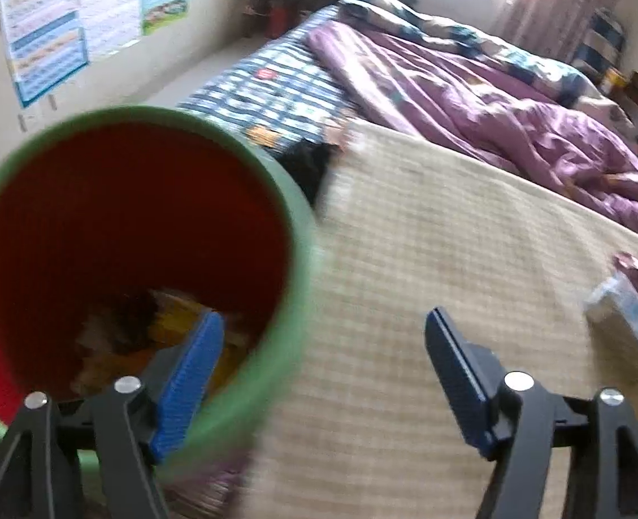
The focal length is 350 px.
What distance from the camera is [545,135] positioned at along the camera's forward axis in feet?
3.175

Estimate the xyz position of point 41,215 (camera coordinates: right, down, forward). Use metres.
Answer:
(-0.220, -0.028, 0.209)

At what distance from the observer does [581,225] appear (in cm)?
34.1

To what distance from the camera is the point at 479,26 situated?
208.9 cm

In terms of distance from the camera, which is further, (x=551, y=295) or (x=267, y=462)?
(x=551, y=295)

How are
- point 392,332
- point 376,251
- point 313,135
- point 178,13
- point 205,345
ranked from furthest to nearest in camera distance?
point 178,13
point 313,135
point 376,251
point 392,332
point 205,345

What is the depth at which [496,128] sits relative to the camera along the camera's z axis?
0.902 metres

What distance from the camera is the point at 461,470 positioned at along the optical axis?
17.4cm

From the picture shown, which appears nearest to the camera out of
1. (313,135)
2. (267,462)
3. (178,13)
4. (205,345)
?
(205,345)

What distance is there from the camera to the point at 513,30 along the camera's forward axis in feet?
6.389

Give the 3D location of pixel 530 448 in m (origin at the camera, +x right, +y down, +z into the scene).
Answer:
(0.041, 0.038, 0.052)

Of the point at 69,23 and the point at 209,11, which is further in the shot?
the point at 209,11

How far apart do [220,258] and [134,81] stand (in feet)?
5.759

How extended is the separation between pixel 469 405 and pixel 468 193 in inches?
11.57

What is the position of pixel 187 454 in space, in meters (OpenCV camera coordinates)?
(-0.047, 0.072, 0.106)

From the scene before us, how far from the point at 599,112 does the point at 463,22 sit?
5.266 feet

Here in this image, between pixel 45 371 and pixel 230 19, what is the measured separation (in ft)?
8.506

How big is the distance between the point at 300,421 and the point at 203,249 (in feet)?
0.556

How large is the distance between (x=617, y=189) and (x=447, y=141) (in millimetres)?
685

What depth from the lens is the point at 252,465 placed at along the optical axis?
0.161 metres

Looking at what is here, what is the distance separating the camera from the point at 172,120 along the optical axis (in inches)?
8.63

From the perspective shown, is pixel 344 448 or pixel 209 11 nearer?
pixel 344 448

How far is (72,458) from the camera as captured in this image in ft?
0.202
